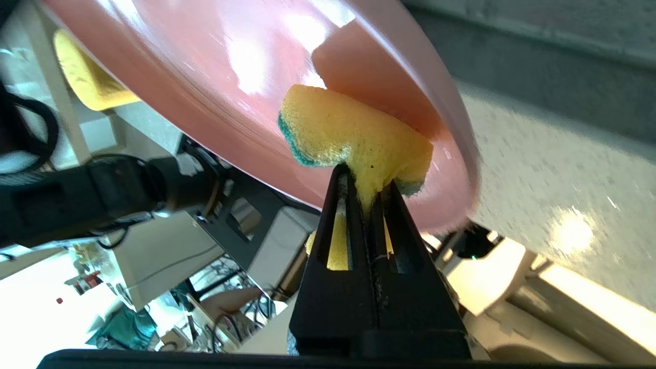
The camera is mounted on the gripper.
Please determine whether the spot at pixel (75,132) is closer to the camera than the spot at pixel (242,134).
No
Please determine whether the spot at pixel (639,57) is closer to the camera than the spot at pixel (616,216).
No
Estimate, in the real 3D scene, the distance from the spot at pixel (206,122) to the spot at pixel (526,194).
That's roughly 0.24 m.
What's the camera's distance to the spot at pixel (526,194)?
I'd say 0.24 m.
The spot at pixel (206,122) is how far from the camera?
About 0.23 m.
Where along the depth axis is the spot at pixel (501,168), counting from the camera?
The depth is 0.24 m.
